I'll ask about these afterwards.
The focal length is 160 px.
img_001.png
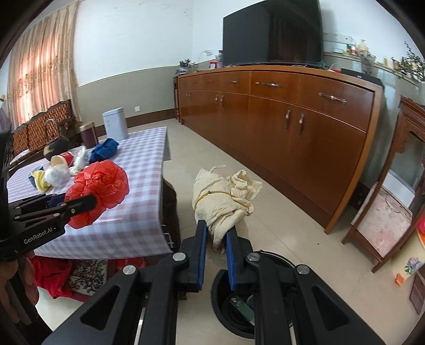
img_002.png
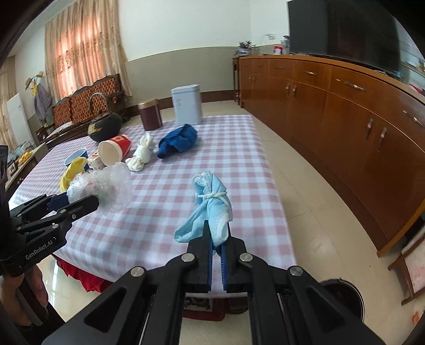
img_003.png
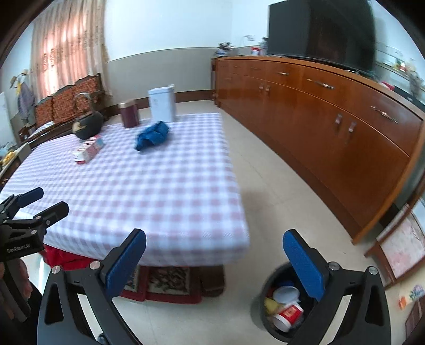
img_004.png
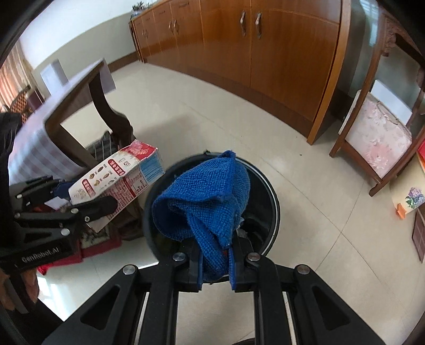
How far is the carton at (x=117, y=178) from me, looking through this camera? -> 14 centimeters
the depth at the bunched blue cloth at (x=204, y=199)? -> 8 centimeters
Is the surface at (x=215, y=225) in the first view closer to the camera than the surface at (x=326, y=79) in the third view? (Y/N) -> Y
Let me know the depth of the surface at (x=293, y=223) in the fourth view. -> 47 centimeters
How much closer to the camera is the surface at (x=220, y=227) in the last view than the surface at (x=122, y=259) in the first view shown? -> 39 centimeters
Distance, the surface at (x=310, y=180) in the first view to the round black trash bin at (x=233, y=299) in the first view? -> 67 centimeters
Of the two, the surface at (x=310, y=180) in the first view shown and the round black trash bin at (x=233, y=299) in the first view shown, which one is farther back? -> the surface at (x=310, y=180) in the first view shown
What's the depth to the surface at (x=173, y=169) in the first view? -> 124 centimeters
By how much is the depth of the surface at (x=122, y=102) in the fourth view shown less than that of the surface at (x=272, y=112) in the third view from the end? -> 37 centimeters
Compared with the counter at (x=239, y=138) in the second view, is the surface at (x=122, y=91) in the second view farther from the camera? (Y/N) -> Y
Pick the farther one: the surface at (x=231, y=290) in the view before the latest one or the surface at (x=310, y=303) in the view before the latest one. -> the surface at (x=231, y=290) in the view before the latest one
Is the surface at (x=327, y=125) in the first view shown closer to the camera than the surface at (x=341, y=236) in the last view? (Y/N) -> N
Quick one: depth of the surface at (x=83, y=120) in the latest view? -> 97 centimeters
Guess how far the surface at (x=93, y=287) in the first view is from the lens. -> 37 centimeters
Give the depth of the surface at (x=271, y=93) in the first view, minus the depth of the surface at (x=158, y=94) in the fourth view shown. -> -21 centimeters
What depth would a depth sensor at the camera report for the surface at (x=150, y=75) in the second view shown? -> 201 centimeters
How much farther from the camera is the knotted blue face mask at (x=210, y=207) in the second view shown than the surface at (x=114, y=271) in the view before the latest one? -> 6 centimeters
